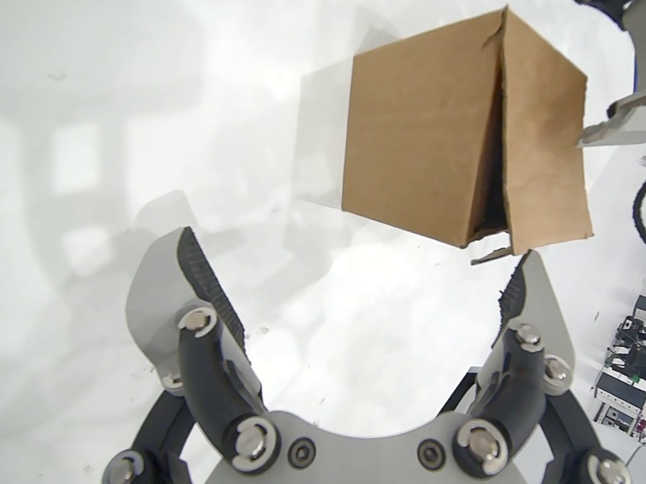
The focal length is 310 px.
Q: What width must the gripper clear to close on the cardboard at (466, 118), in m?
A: ~0.109 meters
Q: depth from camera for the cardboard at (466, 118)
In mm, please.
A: ~109 millimeters
